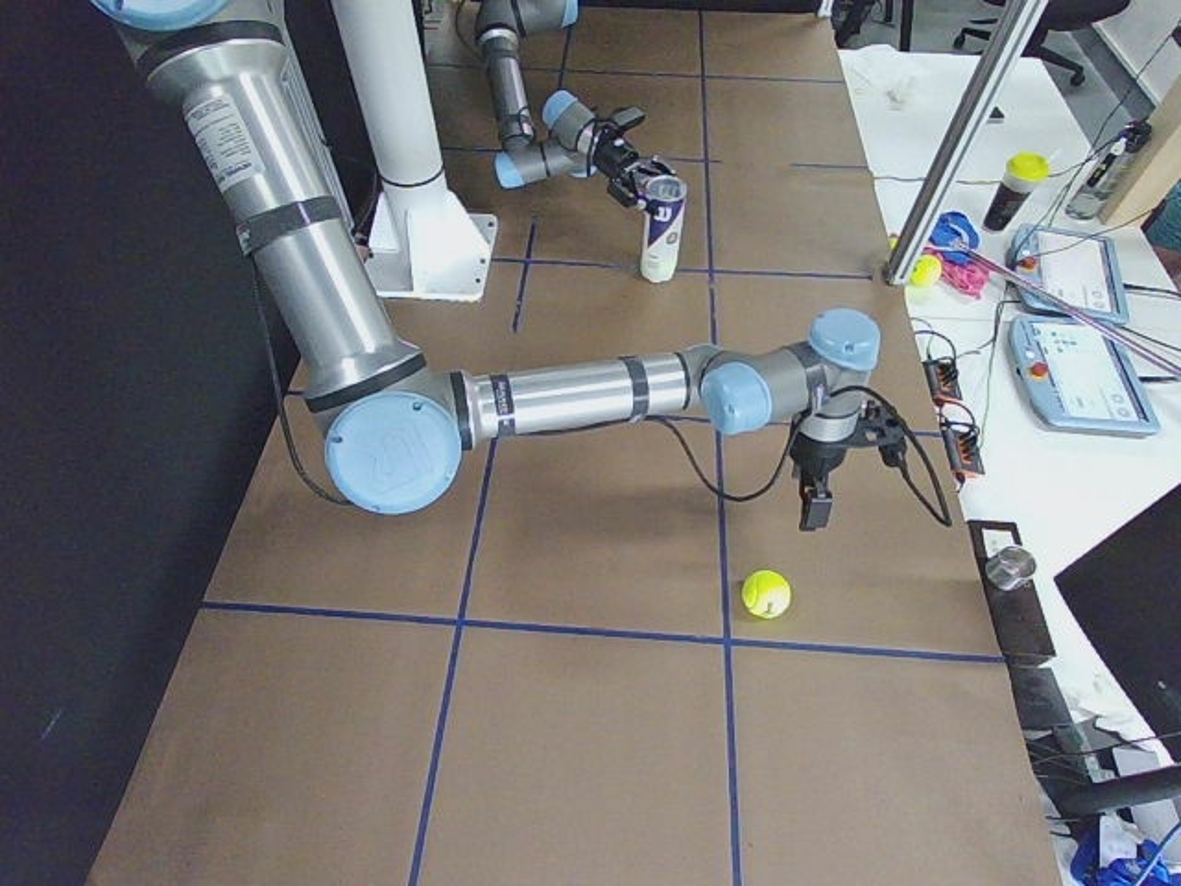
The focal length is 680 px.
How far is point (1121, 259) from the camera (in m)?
1.616
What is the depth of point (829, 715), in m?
0.946
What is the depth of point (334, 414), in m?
0.592
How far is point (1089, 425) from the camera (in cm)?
132.9
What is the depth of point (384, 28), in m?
1.050
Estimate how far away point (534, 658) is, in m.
0.990
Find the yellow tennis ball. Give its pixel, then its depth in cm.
(766, 593), 98.6 cm
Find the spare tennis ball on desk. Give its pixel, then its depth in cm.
(925, 270), 154.5 cm
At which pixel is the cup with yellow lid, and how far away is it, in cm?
(1023, 170), 156.2 cm
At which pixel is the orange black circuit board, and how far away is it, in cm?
(942, 373), 138.0 cm
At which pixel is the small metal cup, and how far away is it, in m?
(1012, 567), 1.082 m
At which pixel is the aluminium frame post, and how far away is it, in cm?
(1010, 30), 102.4 cm
